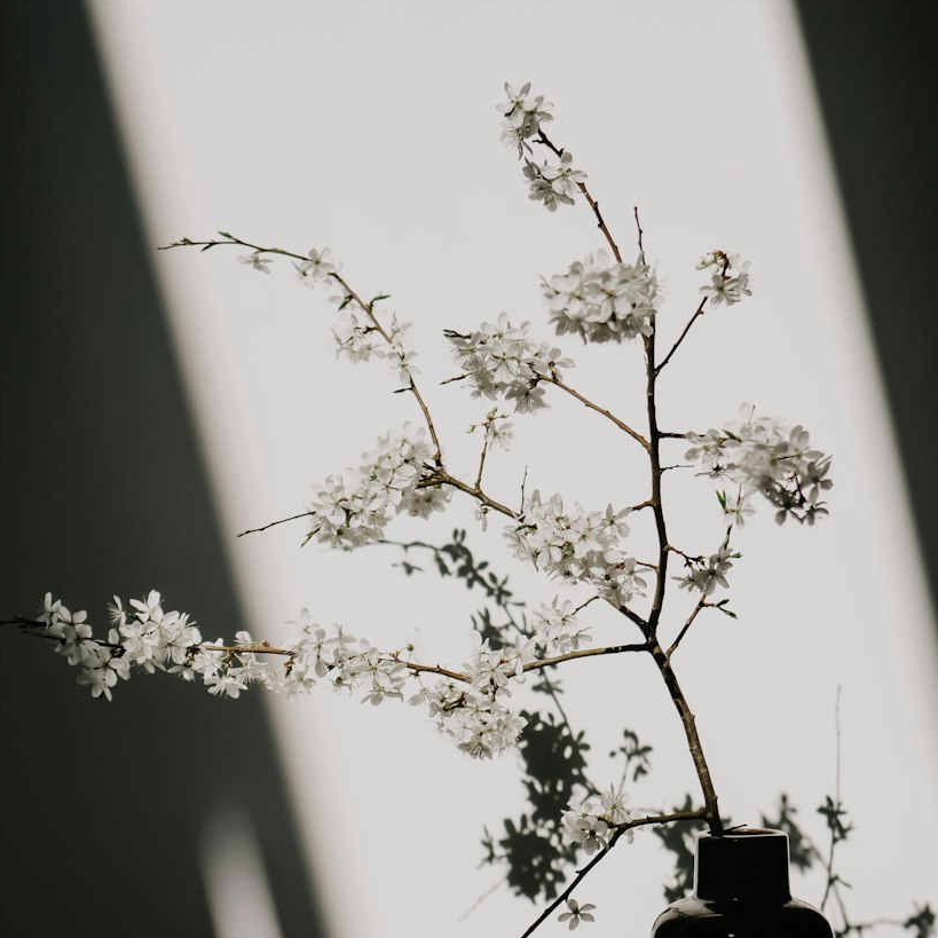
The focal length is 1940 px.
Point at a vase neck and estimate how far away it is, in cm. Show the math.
Pixel: (743, 866)
Opposite edges: (694, 867), (789, 864)
Span in the image = sqrt((789 - 694)^2 + (867 - 864)^2) = 95 px
Actual span: about 7.2 cm
Distance from the camera = focal length * actual span / span in the image = 1940 * 7.2 / 95 = 147.0 cm
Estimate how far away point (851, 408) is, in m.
1.690
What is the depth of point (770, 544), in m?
1.694
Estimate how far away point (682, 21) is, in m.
1.723
